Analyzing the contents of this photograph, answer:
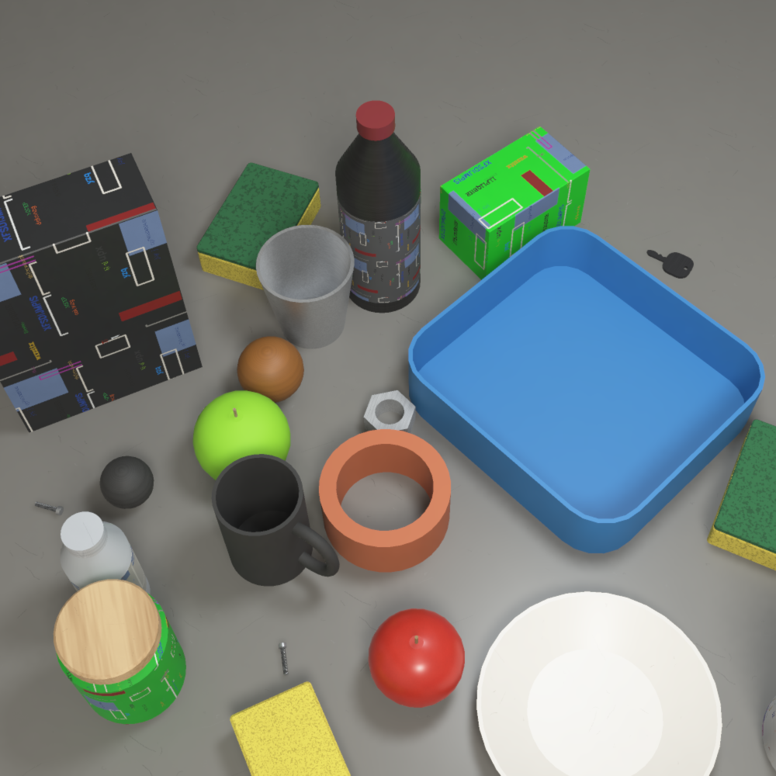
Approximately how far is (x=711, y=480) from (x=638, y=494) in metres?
0.063

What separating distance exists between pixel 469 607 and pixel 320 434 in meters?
0.197

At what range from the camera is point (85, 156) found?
1.165m

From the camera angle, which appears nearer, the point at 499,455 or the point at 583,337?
the point at 499,455

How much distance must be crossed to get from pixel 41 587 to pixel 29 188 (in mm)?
311

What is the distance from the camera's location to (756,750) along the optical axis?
2.758ft

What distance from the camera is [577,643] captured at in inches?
34.63

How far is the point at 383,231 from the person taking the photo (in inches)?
37.71

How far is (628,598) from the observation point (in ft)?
2.883

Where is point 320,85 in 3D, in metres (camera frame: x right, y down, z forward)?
(-0.071, -0.314, 1.211)

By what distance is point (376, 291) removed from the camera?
3.369ft

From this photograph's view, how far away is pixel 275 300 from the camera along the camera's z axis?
96.9 cm

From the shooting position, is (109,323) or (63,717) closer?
(63,717)

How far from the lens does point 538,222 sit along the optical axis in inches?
41.34

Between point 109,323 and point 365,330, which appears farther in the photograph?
point 365,330

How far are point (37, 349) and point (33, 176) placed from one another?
307 mm

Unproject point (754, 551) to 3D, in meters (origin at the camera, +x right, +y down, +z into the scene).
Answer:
(0.284, 0.127, 0.903)
